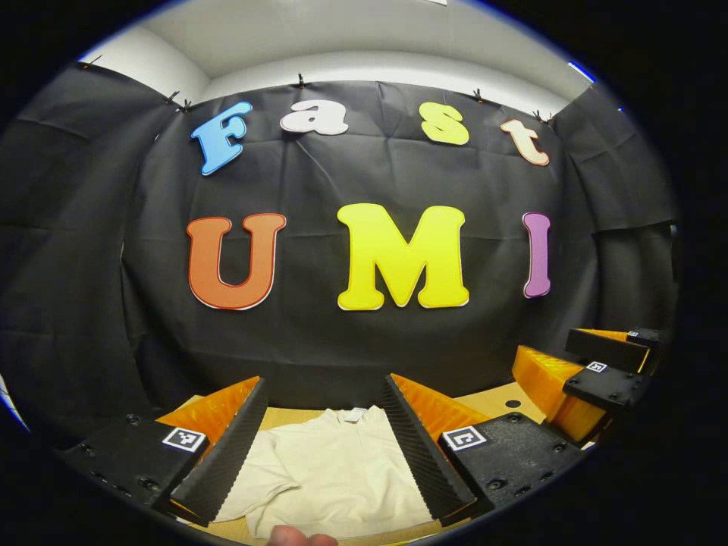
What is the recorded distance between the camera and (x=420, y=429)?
79mm

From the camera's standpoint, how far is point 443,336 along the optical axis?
564 mm

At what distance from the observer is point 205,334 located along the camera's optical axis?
0.518m

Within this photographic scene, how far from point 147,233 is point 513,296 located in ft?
3.519

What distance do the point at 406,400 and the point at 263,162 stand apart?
70.3 cm

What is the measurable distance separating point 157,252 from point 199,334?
30.0 cm

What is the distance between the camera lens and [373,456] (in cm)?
33.3

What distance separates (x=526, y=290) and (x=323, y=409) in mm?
675

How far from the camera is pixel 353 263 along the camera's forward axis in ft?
1.822

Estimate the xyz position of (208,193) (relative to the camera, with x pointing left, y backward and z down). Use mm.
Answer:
(434, -554, -264)

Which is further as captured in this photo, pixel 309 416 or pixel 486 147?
pixel 486 147

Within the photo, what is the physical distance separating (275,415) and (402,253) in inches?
21.97

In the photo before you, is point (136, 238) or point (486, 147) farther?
point (486, 147)

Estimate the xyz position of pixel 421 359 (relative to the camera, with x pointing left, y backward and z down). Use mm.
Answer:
(-148, -561, 240)

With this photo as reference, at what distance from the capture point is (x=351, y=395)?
546 mm

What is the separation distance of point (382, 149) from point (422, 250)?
1.137 ft

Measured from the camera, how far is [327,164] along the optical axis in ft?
1.925

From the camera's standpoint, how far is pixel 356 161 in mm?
595

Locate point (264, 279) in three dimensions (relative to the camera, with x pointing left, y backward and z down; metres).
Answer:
(0.241, -0.552, 0.017)

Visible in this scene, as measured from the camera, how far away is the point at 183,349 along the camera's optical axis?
1.650ft
